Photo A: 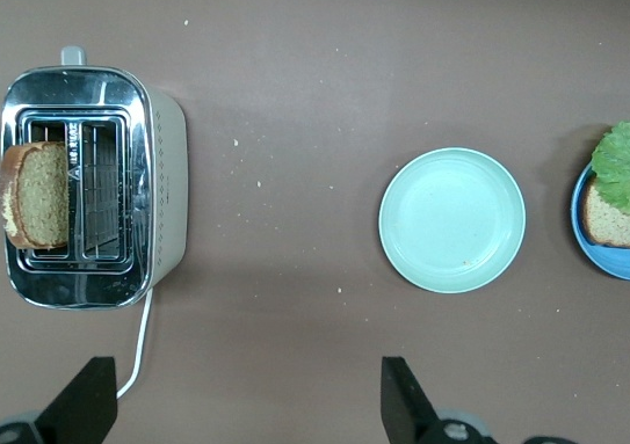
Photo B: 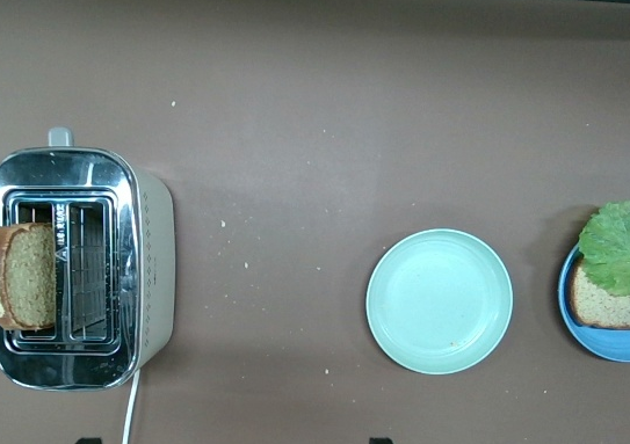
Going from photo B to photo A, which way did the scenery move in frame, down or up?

Up

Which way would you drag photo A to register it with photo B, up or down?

Down

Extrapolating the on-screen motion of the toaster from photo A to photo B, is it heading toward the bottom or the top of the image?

The bottom

